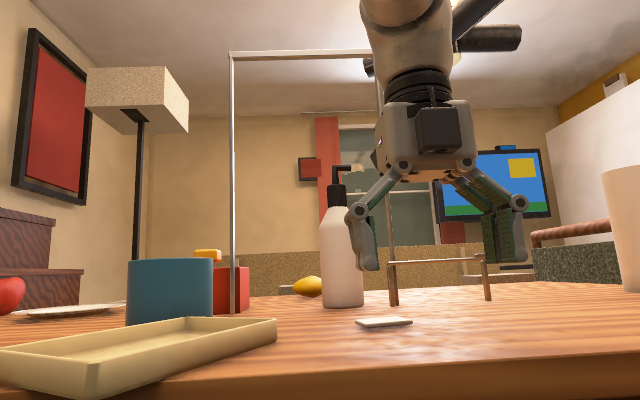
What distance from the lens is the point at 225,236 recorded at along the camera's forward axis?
4.22 m

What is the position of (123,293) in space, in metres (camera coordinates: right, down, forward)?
(-1.952, 0.929, 3.624)

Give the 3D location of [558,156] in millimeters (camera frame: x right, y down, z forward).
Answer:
(2656, -485, 4064)

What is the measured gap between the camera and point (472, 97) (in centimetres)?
432.7

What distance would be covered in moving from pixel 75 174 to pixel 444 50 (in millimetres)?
3199

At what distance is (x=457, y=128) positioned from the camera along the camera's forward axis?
0.30 metres

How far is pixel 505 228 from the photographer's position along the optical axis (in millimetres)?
315

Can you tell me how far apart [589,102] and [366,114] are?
2.53m

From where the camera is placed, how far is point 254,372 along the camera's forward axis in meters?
0.25

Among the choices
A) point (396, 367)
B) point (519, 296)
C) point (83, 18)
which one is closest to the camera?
point (396, 367)

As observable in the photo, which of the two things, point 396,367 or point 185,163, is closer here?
point 396,367

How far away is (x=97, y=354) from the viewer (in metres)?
0.32

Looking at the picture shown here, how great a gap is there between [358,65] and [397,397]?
359.0cm

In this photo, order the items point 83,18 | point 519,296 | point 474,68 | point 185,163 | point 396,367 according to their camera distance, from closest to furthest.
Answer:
1. point 396,367
2. point 519,296
3. point 83,18
4. point 474,68
5. point 185,163

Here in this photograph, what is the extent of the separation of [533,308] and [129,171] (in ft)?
13.46

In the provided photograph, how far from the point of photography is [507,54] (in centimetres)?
346.5

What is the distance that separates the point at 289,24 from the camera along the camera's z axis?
2.89 m

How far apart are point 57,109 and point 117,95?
943 millimetres

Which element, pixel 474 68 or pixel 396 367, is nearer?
pixel 396 367

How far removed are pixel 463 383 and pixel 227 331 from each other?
0.18 m

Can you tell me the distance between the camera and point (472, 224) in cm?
436.4

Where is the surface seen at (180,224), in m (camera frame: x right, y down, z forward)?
(-1.618, 0.284, 4.232)

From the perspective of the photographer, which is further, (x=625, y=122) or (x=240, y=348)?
(x=625, y=122)
